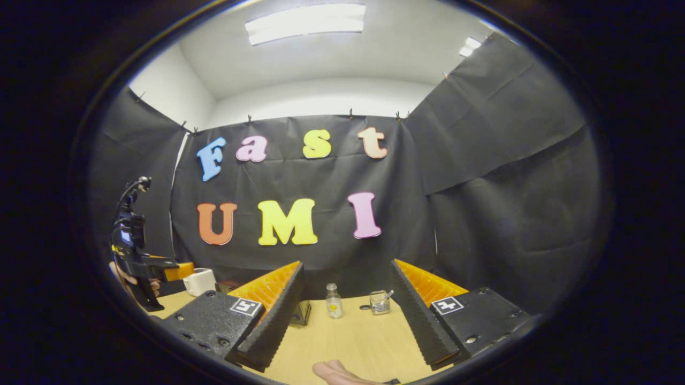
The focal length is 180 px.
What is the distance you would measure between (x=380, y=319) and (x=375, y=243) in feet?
1.726

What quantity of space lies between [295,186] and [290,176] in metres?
0.085

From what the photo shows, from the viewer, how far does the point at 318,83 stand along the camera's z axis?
1790 mm

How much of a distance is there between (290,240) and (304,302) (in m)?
0.440

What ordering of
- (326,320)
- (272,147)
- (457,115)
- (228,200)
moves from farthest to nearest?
(272,147)
(228,200)
(457,115)
(326,320)

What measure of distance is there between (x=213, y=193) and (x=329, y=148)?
0.871 metres

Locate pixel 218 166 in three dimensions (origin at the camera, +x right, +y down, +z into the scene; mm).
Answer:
(-874, -240, 954)

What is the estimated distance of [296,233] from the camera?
94.8 cm

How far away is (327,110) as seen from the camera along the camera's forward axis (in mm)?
1254

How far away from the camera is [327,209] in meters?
1.010

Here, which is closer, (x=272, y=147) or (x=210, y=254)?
(x=210, y=254)

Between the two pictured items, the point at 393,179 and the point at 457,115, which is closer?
the point at 457,115

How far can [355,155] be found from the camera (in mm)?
1132

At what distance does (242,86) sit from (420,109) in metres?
2.340

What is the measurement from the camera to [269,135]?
3.640ft

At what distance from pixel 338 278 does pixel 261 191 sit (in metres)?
0.758

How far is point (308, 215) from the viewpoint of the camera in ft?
3.247

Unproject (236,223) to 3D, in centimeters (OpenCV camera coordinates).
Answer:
(-66.1, 19.2, 90.9)

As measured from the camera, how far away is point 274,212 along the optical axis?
97.5cm

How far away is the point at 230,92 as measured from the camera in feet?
5.302

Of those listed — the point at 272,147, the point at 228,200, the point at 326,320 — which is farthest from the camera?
the point at 272,147

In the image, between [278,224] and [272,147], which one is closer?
[278,224]

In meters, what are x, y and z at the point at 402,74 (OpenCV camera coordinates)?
(0.910, -2.123, 1.839)
